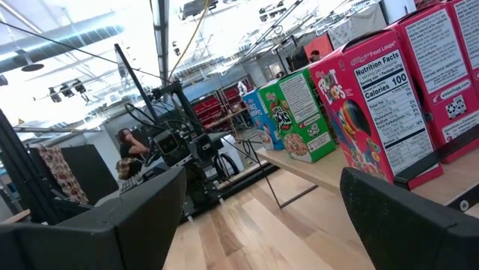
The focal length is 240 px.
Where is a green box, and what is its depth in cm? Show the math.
Position in the image: (292, 106)
Edges: (282, 78), (317, 160)
Apparent size = sqrt((317 - 282)^2 + (160 - 78)^2) = 89 px
Actual size: about 11.8 cm
Depth = focal length * actual size / apparent size = 240 * 11.8 / 89 = 31.8 cm
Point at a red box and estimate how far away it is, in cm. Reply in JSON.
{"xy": [361, 77], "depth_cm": 17.6}
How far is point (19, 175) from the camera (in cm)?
62.8
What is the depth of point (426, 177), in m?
0.185
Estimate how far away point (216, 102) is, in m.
4.474
